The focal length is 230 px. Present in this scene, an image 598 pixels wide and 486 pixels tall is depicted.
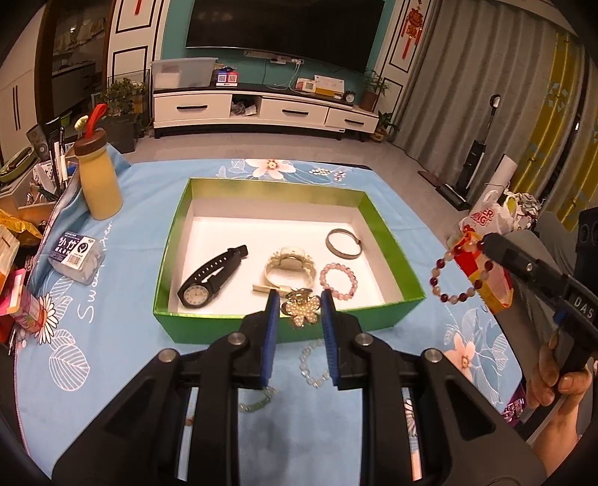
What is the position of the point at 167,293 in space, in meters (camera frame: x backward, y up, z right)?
(-0.192, -0.055, -0.127)

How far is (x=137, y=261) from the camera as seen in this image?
0.830 feet

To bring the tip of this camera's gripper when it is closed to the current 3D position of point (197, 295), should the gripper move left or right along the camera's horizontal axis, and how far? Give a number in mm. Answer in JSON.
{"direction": "left", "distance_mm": 108}

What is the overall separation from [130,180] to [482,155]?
2.244 metres

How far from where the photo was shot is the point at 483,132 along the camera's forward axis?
4.767 ft

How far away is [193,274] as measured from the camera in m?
0.244

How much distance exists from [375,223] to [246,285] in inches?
8.00

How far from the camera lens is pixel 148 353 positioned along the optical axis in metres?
0.180

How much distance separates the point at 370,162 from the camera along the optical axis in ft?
6.165

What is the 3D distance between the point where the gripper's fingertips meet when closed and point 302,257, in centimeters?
14.8

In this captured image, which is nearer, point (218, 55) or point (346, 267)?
point (346, 267)

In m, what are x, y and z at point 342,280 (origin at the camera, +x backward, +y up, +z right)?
(-0.309, -0.059, 0.060)

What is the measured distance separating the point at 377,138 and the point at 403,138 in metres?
0.394

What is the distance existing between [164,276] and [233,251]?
0.107 m

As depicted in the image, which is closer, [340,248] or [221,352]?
[221,352]

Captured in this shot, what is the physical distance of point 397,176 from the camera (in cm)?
180.8

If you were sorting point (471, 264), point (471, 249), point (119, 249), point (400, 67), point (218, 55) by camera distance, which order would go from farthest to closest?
point (400, 67)
point (218, 55)
point (471, 264)
point (119, 249)
point (471, 249)

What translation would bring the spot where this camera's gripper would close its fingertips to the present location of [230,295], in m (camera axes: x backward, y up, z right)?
(-0.126, -0.034, -0.081)

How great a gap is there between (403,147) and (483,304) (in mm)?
2580

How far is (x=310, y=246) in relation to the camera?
0.345 meters

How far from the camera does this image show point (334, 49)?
1560 millimetres

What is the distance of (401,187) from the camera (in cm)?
166.8

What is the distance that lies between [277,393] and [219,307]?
11.4 cm

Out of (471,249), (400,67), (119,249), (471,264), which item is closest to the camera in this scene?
(471,249)

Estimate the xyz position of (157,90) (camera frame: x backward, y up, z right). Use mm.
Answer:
(-1153, 1041, -1007)

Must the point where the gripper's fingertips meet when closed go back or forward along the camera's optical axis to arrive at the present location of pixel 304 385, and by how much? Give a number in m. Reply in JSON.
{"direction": "forward", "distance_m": 0.070}
